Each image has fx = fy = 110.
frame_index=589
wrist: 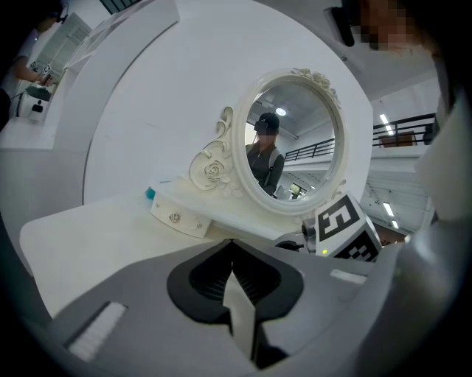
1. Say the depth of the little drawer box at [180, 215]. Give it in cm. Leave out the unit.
27.0
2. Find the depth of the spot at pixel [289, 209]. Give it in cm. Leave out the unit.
39.7
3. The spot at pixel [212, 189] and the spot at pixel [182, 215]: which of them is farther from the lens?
spot at pixel [212, 189]
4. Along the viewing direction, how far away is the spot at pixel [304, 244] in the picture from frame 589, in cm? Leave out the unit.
14.5
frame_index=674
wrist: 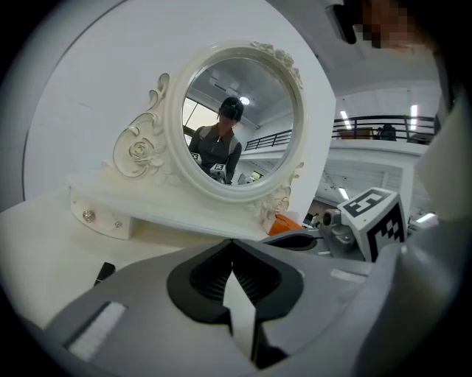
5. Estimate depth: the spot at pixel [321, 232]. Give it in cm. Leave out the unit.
12.5
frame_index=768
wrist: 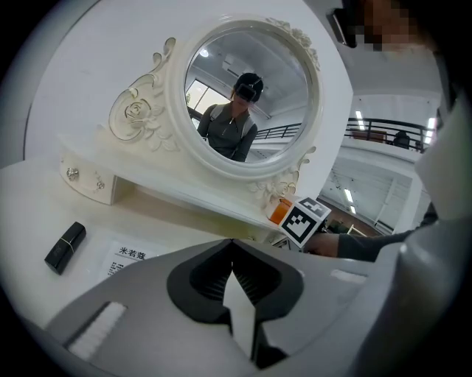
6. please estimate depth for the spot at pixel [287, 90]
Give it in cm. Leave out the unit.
287.6
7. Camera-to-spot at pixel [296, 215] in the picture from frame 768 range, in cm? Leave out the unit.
18.9
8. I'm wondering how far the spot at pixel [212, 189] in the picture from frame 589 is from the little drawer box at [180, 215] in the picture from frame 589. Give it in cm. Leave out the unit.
14.9
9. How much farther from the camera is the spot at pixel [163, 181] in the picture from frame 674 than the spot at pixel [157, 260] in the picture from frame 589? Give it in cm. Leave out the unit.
22.0
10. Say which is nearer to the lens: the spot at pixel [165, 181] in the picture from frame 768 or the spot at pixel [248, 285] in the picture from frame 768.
spot at pixel [248, 285] in the picture from frame 768
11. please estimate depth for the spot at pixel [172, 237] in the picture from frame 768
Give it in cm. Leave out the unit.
19.5
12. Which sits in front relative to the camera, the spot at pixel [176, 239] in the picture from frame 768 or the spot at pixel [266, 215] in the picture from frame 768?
spot at pixel [176, 239] in the picture from frame 768
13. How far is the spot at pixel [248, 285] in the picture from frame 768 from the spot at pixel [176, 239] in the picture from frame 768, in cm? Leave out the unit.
17.4
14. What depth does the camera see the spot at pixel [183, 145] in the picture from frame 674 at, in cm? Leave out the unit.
26.8
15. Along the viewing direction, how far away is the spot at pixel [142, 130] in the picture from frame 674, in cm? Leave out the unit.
22.9
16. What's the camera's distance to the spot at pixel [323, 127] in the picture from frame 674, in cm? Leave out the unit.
54.3
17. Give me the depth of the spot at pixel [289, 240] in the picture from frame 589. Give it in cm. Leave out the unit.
17.2
